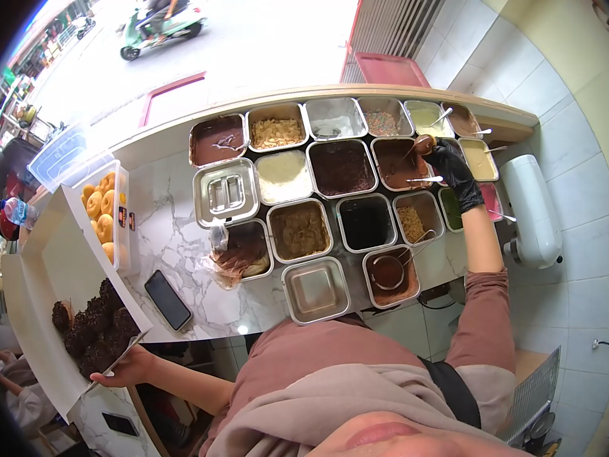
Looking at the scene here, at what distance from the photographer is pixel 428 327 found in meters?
1.27

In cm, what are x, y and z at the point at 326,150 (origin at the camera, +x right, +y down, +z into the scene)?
(4.8, -18.0, 51.8)

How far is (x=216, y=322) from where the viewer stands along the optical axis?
0.49 metres

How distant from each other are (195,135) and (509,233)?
121.7cm

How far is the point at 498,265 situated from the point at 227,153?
1.949 feet

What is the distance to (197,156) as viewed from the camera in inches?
19.51

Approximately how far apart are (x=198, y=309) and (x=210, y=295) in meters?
0.05

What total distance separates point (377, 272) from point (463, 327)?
25.7cm

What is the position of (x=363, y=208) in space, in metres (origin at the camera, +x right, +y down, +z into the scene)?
(0.133, -0.045, 0.515)

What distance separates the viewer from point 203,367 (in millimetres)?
965

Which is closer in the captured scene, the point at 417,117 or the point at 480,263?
the point at 480,263

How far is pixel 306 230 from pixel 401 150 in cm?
30.1

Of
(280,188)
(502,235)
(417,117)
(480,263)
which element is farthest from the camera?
(502,235)

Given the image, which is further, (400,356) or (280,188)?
(280,188)

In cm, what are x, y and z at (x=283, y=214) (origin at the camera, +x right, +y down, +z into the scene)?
(-4.6, -3.1, 51.4)

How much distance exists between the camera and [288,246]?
50.5 cm

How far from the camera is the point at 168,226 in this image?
1.764 ft

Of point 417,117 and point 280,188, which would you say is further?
point 417,117

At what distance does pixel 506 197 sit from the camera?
0.69 m

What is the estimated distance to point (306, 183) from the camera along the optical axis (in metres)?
0.50

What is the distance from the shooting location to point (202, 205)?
44.4cm

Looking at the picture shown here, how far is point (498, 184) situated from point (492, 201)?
1.205 feet

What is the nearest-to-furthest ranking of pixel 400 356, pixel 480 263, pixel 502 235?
pixel 400 356, pixel 480 263, pixel 502 235
